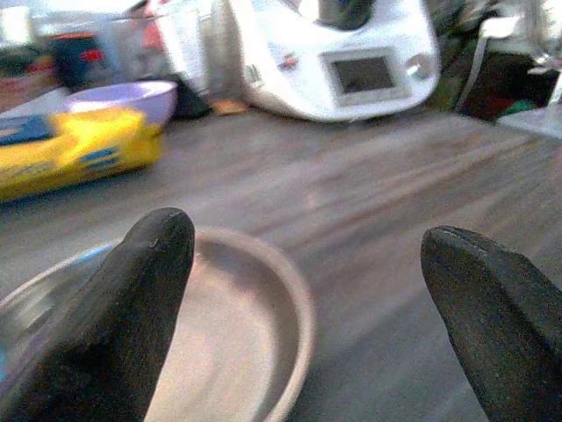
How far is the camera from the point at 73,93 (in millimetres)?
494

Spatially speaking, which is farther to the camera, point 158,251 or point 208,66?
point 208,66

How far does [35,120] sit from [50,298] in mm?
257

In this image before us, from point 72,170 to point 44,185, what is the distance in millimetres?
28

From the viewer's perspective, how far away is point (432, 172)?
35.7 cm

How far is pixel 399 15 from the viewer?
538 millimetres

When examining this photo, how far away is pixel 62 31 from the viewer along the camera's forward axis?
0.521 metres

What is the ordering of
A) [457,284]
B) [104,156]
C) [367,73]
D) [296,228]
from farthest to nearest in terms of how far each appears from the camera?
1. [367,73]
2. [104,156]
3. [296,228]
4. [457,284]

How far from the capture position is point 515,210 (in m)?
0.288

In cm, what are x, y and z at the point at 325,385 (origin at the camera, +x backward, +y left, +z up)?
(-16.1, -1.8, -8.0)

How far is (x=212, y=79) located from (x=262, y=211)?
423 millimetres

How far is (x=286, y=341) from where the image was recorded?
163 mm

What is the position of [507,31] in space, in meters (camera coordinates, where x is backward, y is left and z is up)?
(-0.609, -0.382, 0.305)

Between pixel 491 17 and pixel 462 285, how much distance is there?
0.746 meters

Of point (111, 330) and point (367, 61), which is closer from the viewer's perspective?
point (111, 330)

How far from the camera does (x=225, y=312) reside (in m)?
0.188

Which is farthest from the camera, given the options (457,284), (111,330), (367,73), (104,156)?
(367,73)

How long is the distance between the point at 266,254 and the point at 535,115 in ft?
1.761

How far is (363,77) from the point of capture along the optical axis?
1.612ft

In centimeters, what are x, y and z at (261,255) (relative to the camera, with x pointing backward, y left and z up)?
(-20.2, 1.4, -2.6)

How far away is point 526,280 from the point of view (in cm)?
6.7

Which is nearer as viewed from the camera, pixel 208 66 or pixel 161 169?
pixel 161 169
